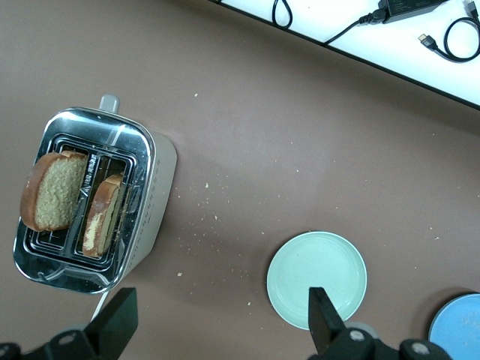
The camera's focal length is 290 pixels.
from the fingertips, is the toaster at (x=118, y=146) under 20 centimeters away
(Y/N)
N
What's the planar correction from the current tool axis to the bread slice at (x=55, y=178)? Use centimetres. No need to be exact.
22 to the left, then 5 up
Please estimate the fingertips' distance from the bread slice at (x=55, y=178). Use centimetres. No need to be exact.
31
